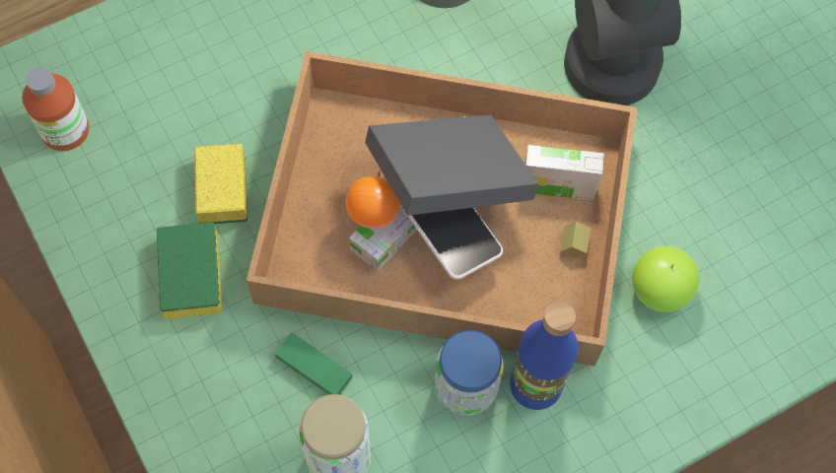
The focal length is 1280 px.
What's the z-distance of the jar located at (468, 372) from the camera? Round it. Spell it out. one hundred thirty-six centimetres
What's the distance from my viewpoint to the sponge located at (188, 270)? Round it. Spell it out. one hundred forty-seven centimetres
i need the depth for the box located at (565, 171)
Round it. Spell it out. one hundred forty-eight centimetres
Depth estimate for the point at (484, 133), please. Round it. Spell it out. one hundred fifty centimetres
Let me know the depth of the point at (458, 184). Round it. Spell it out. one hundred forty-one centimetres
